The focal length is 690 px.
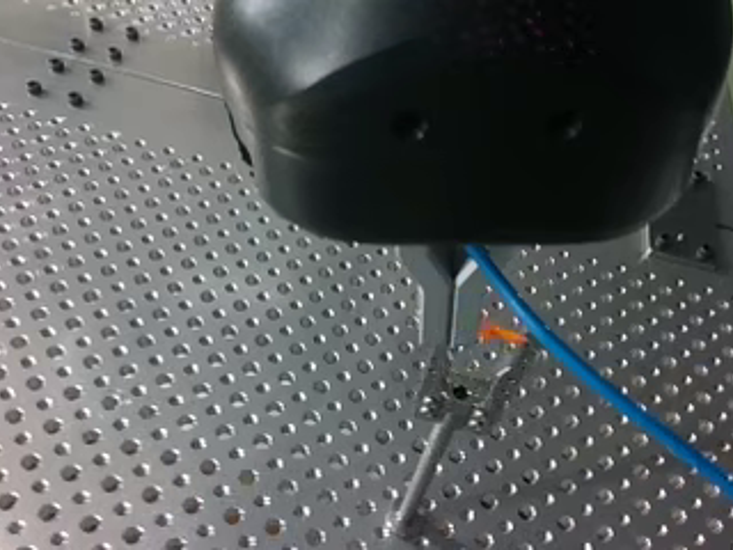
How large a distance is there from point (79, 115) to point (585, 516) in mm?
418

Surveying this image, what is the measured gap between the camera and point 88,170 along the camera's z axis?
46.7cm

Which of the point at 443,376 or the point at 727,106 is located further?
the point at 727,106

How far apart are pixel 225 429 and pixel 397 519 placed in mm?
100

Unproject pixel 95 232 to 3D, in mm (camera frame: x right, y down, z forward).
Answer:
(-165, -26, 434)

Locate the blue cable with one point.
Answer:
[612, 402]

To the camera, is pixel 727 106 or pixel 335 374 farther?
pixel 727 106

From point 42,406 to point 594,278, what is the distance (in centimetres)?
33.8

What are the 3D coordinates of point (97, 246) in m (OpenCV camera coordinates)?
(-0.161, -0.017, 0.427)

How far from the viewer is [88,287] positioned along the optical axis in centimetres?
40.7

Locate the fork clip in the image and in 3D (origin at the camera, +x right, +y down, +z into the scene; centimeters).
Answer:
(466, 397), at (3.6, 4.5, 25.2)

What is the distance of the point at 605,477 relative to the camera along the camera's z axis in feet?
1.20

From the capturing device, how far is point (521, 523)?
34.5cm

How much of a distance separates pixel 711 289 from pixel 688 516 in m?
0.17

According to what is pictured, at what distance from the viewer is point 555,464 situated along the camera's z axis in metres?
0.37

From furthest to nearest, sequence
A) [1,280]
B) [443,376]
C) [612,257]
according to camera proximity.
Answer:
[612,257] → [1,280] → [443,376]

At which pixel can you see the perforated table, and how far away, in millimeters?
[134, 344], 386 millimeters

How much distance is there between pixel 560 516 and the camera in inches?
13.78

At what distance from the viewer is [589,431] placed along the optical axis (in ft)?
1.26

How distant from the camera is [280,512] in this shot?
0.34 metres
